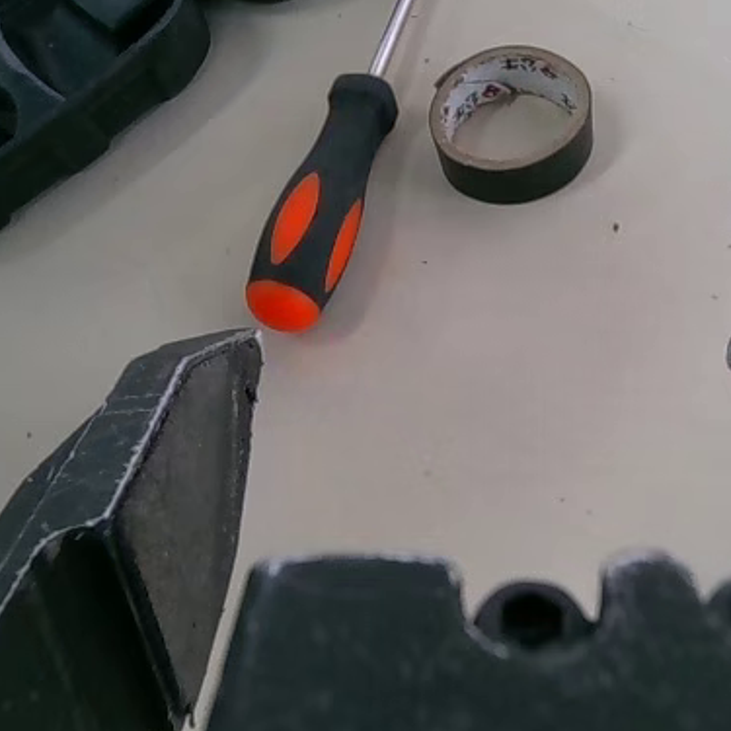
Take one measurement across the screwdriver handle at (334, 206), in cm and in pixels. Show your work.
Physical size ~ 2.4 cm
Opposite edges: (288, 187), (361, 218)
Size in the image = sqrt((361 - 288)**2 + (218 - 187)**2) = 79 px
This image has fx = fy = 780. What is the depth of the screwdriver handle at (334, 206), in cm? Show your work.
Distance = focal length * physical size / size in the image = 780 * 2.4 / 79 = 23.7 cm
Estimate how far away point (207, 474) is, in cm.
8.0
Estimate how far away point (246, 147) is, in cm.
27.4
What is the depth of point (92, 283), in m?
0.258
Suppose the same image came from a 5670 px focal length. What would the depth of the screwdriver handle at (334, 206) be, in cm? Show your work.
Distance = focal length * physical size / size in the image = 5670 * 2.4 / 79 = 172.3 cm
